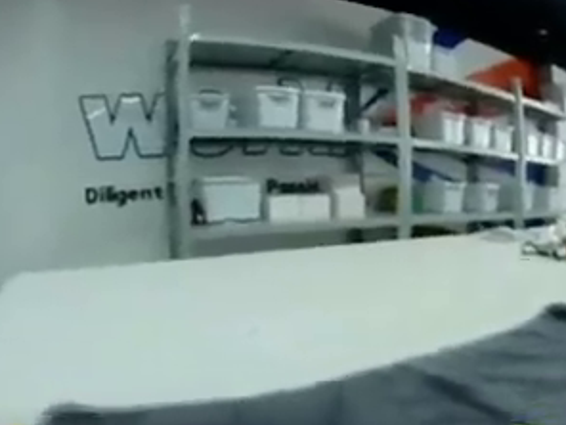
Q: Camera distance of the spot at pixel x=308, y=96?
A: 239.2 cm
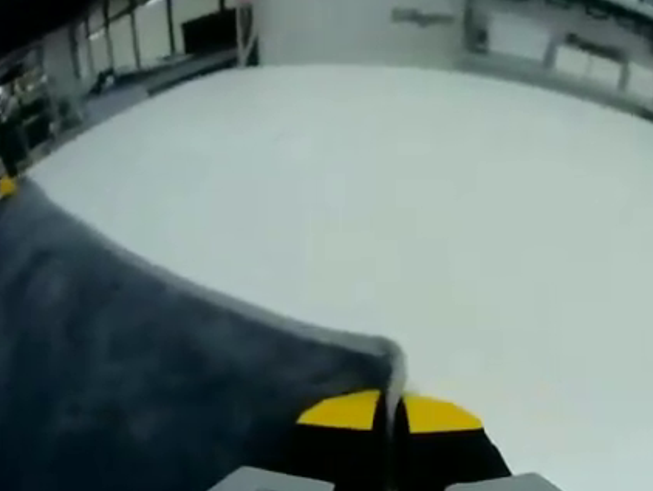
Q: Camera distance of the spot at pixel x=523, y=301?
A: 13.8 cm
